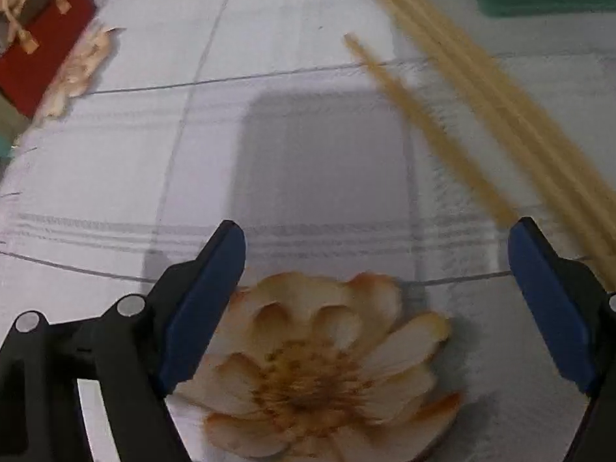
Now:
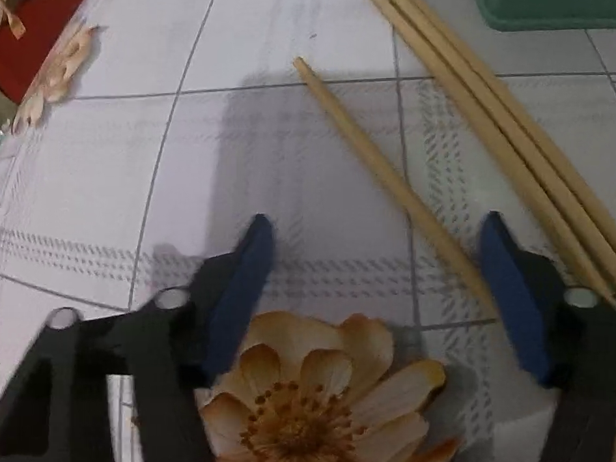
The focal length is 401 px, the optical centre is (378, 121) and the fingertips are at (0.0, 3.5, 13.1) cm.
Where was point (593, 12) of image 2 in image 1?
out of view
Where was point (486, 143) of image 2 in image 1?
[481, 116]
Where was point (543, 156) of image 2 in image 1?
[537, 128]
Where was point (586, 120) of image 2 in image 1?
[577, 94]
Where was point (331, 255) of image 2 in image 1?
[339, 219]
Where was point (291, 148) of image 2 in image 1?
[300, 127]
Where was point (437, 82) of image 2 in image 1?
[435, 64]
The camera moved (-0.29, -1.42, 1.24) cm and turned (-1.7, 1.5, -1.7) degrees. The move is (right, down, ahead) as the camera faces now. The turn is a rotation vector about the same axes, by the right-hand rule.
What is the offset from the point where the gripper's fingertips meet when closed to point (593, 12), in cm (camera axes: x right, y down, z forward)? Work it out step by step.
In image 1: out of view, so can't triangulate
Estimated depth ~ 18.0 cm
Right of the camera ~ 11.1 cm
Down from the camera ~ -5.6 cm
From the fingertips = (right, down, depth) - fingertips = (11.1, -5.6, 18.0) - (0.0, 3.5, 13.1) = (11.1, -9.1, 4.9) cm
Between the fingers? no
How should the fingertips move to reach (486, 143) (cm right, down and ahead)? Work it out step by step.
In image 1: (481, 116)
Lens distortion: small
Without the rotation = (481, 116) rotated by (1.7, -1.5, 1.7) degrees = (470, 107)
Shift in y = 107 - 143 = -36 px
Pixels from centre = 107 - 121 = -14 px
Depth = (focal length * move down - pixels from centre * move ahead) / shift = (401 * (-1.42) - (-14) * 1.24) / (-36) = (-569.42 - (-17.36)) / (-36) = -552.06 / (-36) = 15.3 cm
Right of the camera = (x - centre x) * depth / focal length = (486 - 378) * 15.3 / 401 = 4.1 cm
Down from the camera = (y - centre y) * depth / focal length = (143 - 121) * 15.3 / 401 = 0.8 cm
From the fingertips = (right, down, depth) - fingertips = (4.1, 0.8, 15.3) - (0.0, 3.5, 13.1) = (4.1, -2.7, 2.2) cm
Between the fingers? no
